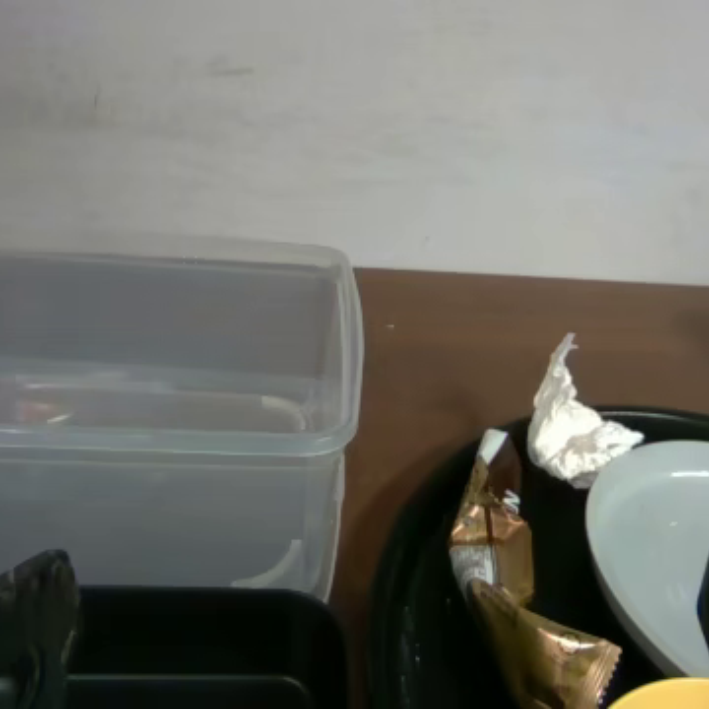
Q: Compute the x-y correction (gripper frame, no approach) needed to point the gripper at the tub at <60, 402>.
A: left by 206mm / down by 126mm
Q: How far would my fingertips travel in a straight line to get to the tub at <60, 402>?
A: 360mm
